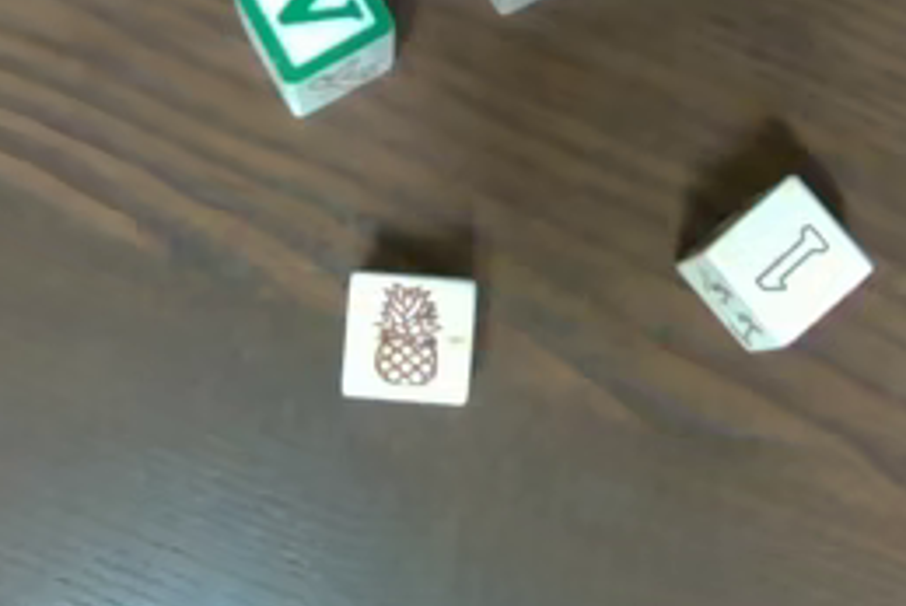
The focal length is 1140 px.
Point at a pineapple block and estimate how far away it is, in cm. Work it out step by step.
Position in the image: (411, 317)
Endpoints: (349, 335), (474, 342)
Apparent span = √((474 - 349)² + (342 - 335)²) = 125 px
Real span ≈ 3.0 cm
Distance from the camera = focal length × real span / apparent span = 1140 × 3.0 / 125 = 27.4 cm
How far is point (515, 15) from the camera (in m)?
0.301
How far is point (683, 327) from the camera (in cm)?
30.0
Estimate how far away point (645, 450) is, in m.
0.300
